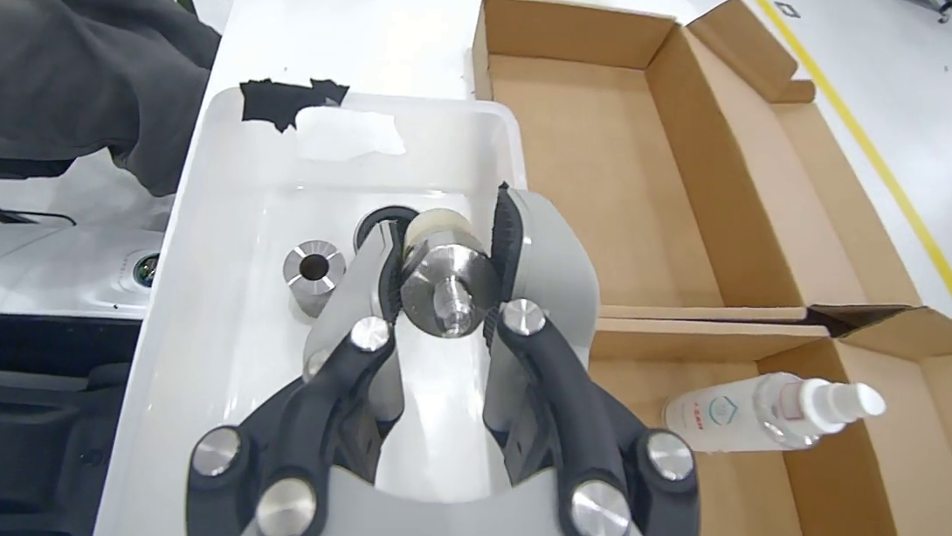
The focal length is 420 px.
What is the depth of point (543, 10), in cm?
41.2
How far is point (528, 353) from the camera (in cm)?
8.3
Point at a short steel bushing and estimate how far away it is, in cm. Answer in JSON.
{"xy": [316, 279], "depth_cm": 27.4}
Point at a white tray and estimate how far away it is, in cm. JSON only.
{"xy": [178, 268], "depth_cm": 20.7}
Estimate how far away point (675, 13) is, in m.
0.55
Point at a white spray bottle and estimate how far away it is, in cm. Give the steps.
Position in the image: (755, 414)
Edges: (773, 373), (776, 450)
Size in pixels = sqrt((776 - 773)**2 + (450 - 373)**2) = 77 px
Actual size ~ 4.1 cm
Depth = focal length * actual size / size in pixels = 420 * 4.1 / 77 = 22.4 cm
